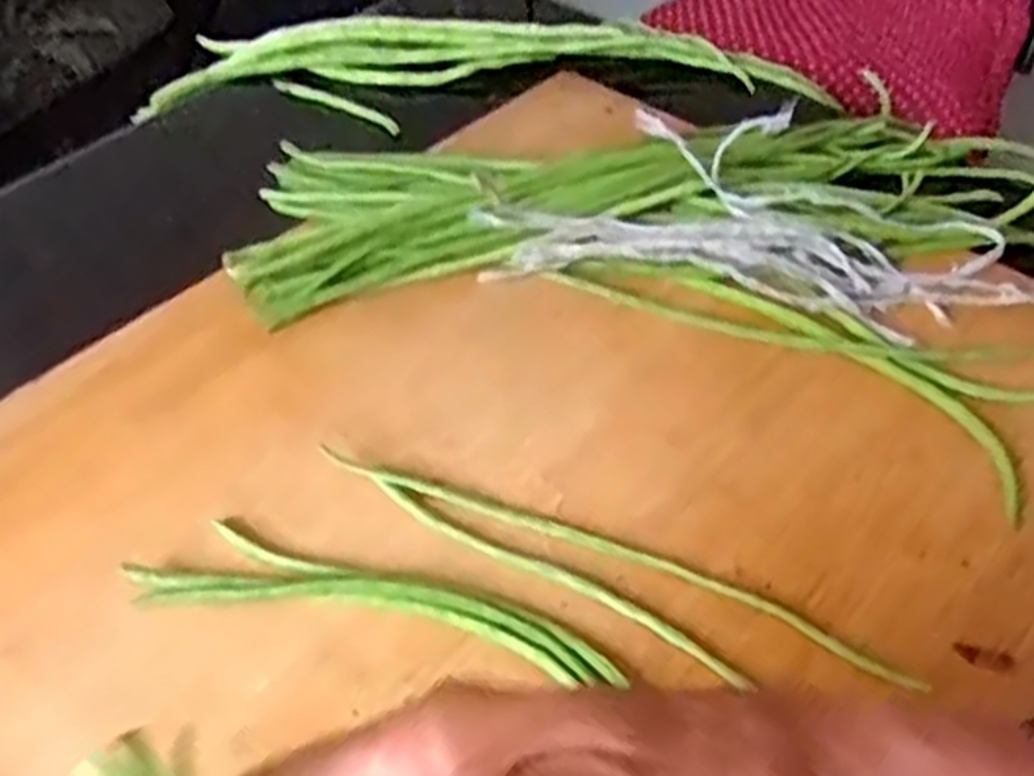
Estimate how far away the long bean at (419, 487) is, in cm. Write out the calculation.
Opposite edges: (320, 449), (925, 688)
True span ≈ 29.0 cm
Span in the image = √((925 − 320)² + (688 − 449)²) = 650 px
Focal length ≈ 1050 px
Depth = focal length × true span / span in the image = 1050 × 29.0 / 650 = 46.8 cm
